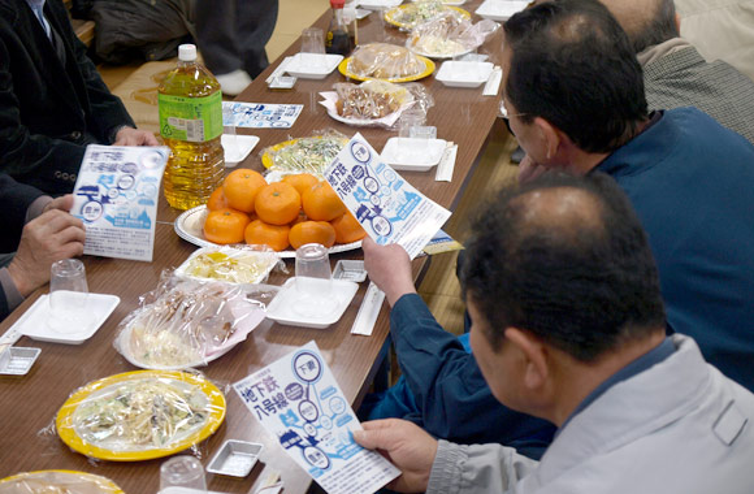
Operator: how wide the plastic water bottle seen at x=191, y=131 is (feet)? Just the number.
Robot: 0.4
Operator: So which is larger, the food platter seen at x=198, y=238 or else the styrofoam tray seen at x=82, y=326?
Robot: food platter
Operator: Let me know the depth of the plastic water bottle seen at x=191, y=131. Report lengths in feet. Just the number.
Robot: 8.0
Operator: If you measured the white paper seen at x=384, y=198 with a tape, what would you get along its longest side (feet)? Just the number.
Robot: 0.7
Operator: What's the camera's distance to the food platter seen at x=198, y=238 (feet)? Just the number.
Robot: 7.8
Operator: I'd like the real length of the plastic water bottle seen at x=191, y=131, please. Report lengths in feet. Just the number.
Robot: 0.9
